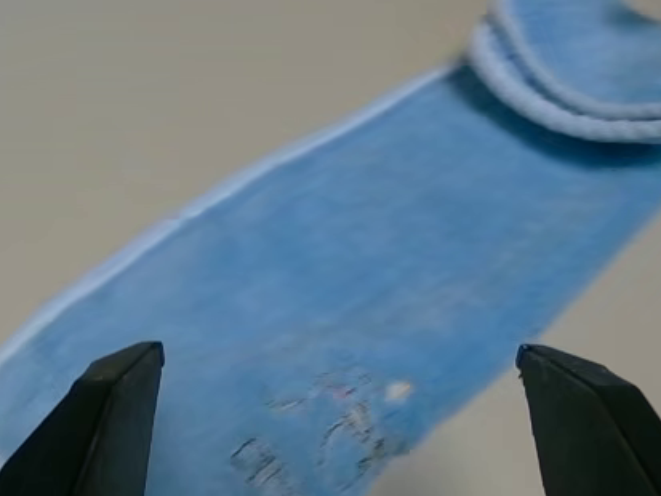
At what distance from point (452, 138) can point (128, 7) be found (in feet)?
0.576

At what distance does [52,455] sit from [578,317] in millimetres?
174

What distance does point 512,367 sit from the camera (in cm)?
19.2

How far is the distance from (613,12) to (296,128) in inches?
6.19

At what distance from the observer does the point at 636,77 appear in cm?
27.5

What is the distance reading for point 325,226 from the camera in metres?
0.212

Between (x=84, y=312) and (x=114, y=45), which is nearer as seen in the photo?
(x=84, y=312)

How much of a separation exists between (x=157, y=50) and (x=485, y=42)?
0.467 ft

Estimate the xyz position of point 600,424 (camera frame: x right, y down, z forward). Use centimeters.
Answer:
(3.9, 2.6, 9.2)

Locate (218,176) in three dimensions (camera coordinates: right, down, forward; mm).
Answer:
(-41, -26, 230)

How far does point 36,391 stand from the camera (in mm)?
163

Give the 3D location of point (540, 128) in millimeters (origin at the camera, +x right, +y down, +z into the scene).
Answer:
(81, -46, 258)

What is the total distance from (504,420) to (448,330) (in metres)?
0.030

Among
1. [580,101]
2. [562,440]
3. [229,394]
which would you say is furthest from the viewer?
[580,101]

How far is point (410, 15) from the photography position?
12.65 inches

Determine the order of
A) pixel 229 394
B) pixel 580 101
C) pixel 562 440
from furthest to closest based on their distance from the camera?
pixel 580 101
pixel 229 394
pixel 562 440

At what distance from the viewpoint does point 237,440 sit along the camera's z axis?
0.160m

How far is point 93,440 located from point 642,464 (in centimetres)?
7.1

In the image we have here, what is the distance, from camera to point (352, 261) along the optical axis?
20.4cm

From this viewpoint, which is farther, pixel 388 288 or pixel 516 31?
pixel 516 31

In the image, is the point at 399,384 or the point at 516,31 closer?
the point at 399,384

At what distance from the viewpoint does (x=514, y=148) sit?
248mm

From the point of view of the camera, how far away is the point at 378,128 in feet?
0.816
